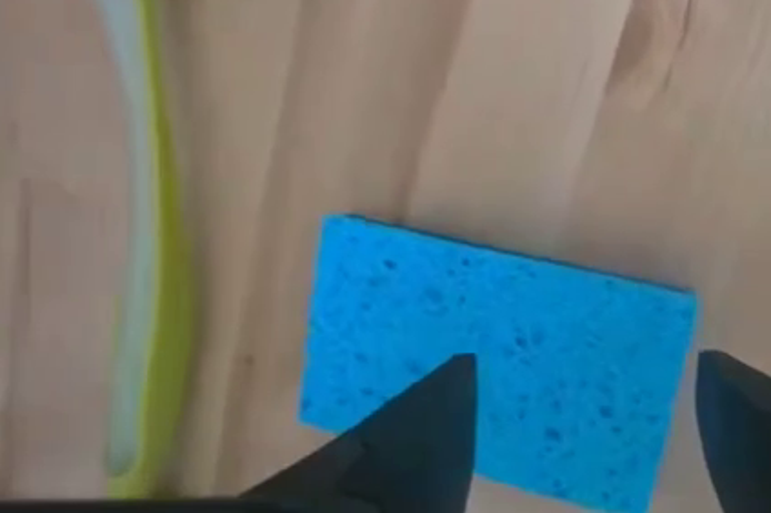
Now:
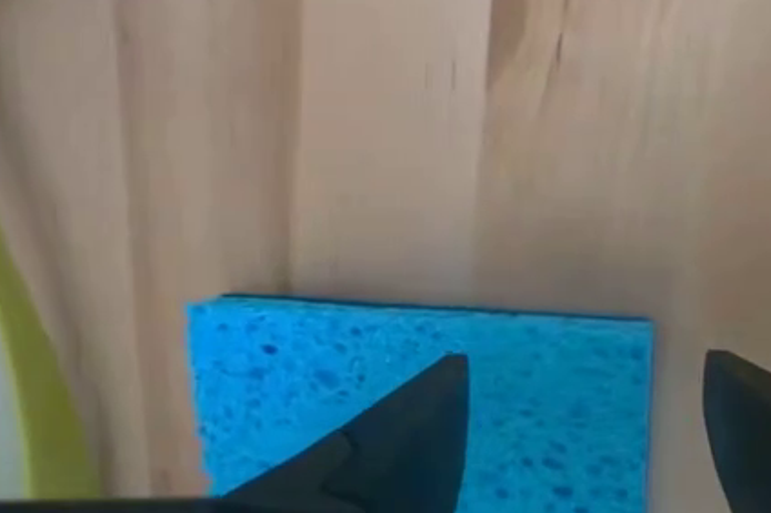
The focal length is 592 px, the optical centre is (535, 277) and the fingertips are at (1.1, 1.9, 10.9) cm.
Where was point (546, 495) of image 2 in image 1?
[592, 413]
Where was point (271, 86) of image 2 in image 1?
[429, 54]
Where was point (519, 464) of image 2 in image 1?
[576, 385]
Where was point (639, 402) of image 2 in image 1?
[680, 352]
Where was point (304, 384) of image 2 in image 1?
[413, 297]
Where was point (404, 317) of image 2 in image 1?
[508, 256]
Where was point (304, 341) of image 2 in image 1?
[421, 262]
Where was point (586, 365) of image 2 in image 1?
[645, 317]
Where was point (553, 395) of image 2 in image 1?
[614, 335]
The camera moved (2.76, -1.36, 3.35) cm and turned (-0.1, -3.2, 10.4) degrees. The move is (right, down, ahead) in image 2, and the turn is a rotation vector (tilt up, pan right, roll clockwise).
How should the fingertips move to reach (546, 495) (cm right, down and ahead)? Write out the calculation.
In image 1: (592, 413)
Lens distortion: small
Without the rotation = (592, 413) rotated by (0.1, 3.2, -10.4) degrees = (649, 397)
Disparity in x = 649 - 546 = 103 px
Pixels from centre = 649 - 535 = 114 px
Depth = (focal length * move right - pixels from centre * move ahead) / disparity = (592 * 2.76 - 114 * 3.35) / 103 = (1633.92 - 381.9) / 103 = 1252.02 / 103 = 12.2 cm
Right of the camera = (x - centre x) * depth / focal length = (546 - 535) * 12.2 / 592 = 0.2 cm
Down from the camera = (y - centre y) * depth / focal length = (495 - 277) * 12.2 / 592 = 4.5 cm
From the fingertips = (right, down, depth) - fingertips = (0.2, 4.5, 12.2) - (1.1, 1.9, 10.9) = (-0.9, 2.6, 1.3) cm
If I closed now, would that point be between the fingertips? no
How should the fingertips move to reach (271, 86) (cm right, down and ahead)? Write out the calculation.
In image 1: (429, 54)
Lens distortion: small
Without the rotation = (429, 54) rotated by (0.1, 3.2, -10.4) degrees = (424, 75)
Disparity in x = 424 - 271 = 153 px
Pixels from centre = 424 - 535 = -111 px
Depth = (focal length * move right - pixels from centre * move ahead) / disparity = (592 * 2.76 - (-111) * 3.35) / 153 = (1633.92 - (-371.85)) / 153 = 2005.77 / 153 = 13.1 cm
Right of the camera = (x - centre x) * depth / focal length = (271 - 535) * 13.1 / 592 = -5.8 cm
Down from the camera = (y - centre y) * depth / focal length = (86 - 277) * 13.1 / 592 = -4.2 cm
From the fingertips = (right, down, depth) - fingertips = (-5.8, -4.2, 13.1) - (1.1, 1.9, 10.9) = (-6.9, -6.1, 2.2) cm
If I closed now, would that point be between the fingertips? no
